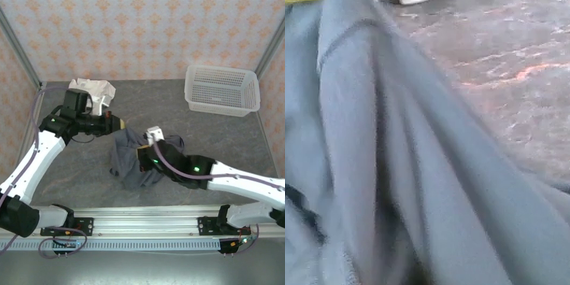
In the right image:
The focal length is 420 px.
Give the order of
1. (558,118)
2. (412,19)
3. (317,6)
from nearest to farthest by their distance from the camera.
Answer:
(317,6)
(558,118)
(412,19)

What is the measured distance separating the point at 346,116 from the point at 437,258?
0.042 metres

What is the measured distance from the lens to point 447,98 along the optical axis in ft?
0.449

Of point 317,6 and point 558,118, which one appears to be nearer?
point 317,6

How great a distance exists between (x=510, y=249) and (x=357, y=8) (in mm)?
85

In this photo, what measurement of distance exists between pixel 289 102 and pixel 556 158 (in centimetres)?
30.6

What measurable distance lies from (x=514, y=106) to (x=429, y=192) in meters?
0.324

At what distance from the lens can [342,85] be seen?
4.01 inches

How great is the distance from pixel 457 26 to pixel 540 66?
11.1 cm

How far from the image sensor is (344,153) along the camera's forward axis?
3.77 inches

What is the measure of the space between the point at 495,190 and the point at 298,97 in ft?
0.214

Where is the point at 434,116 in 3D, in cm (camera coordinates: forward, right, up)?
(13.6, 0.2, 0.8)

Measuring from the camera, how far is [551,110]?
41.1cm

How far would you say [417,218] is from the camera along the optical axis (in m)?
0.108

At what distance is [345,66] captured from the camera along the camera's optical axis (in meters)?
0.104

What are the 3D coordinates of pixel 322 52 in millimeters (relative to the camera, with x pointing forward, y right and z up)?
(106, -27, 23)

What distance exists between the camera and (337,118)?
9.9 cm

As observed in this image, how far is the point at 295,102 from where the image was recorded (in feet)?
0.382

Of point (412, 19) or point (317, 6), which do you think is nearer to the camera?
point (317, 6)

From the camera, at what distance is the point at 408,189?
109 mm

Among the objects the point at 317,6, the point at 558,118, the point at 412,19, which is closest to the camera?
the point at 317,6

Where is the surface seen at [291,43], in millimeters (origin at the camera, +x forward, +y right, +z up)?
(115, -38, 28)

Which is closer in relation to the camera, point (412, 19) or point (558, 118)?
point (558, 118)
